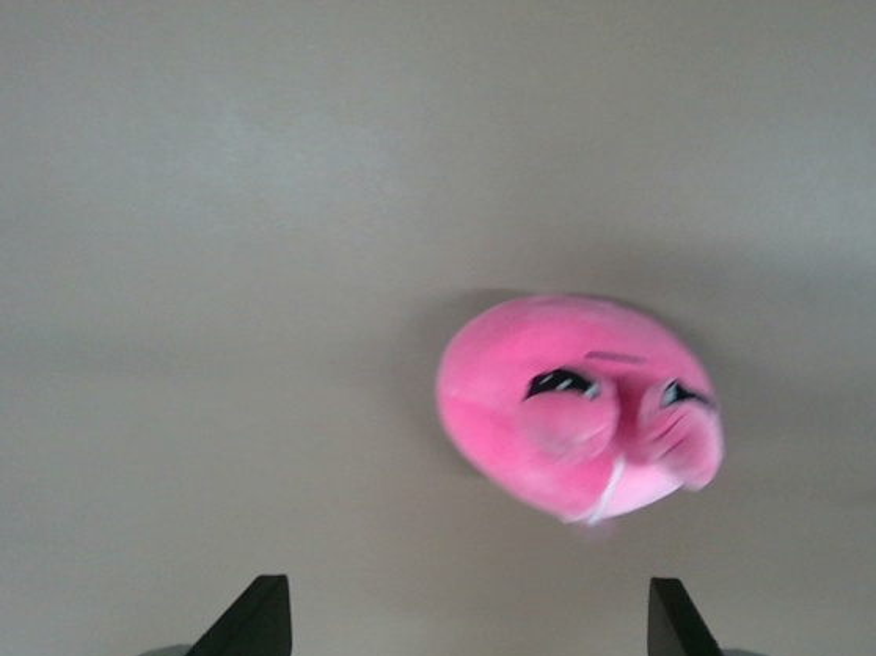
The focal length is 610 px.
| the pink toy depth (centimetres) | 31 |
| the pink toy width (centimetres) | 17 |
